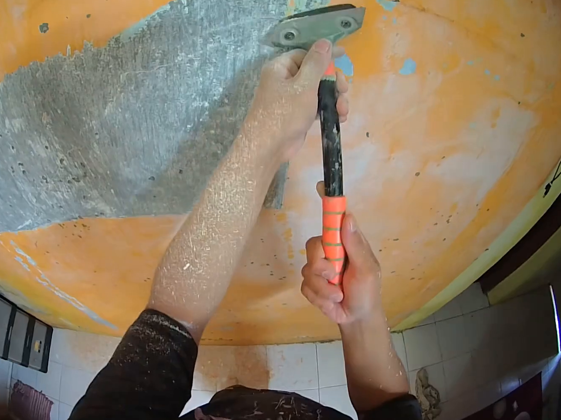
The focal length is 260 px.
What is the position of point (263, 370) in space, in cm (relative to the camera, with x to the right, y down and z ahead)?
(-7.9, 94.0, 131.6)

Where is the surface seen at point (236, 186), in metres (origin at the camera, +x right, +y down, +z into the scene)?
(-0.041, -0.022, 0.239)

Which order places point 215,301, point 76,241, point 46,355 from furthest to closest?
point 46,355
point 76,241
point 215,301

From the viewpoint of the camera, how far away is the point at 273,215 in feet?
1.629

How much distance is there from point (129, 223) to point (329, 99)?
45.1cm

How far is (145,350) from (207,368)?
1367 millimetres

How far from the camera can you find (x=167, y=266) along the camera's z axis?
0.265 metres

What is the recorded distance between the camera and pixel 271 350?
1.411 metres

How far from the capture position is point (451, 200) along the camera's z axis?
1.633ft

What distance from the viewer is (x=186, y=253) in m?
0.258

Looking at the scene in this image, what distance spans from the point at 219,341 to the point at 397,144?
1.406 metres

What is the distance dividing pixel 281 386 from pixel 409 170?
54.27 inches

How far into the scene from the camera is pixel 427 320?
4.922ft

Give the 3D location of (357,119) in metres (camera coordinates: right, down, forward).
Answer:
(0.111, -0.129, 0.342)

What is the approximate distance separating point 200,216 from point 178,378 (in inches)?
7.05

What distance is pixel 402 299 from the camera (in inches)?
38.13

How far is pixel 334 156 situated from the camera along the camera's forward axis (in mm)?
242

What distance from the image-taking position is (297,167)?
40.8 centimetres

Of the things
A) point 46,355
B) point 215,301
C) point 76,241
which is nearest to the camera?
point 215,301

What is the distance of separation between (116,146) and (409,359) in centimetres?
183.4

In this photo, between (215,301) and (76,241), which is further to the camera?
(76,241)

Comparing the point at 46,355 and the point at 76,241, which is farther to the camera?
the point at 46,355
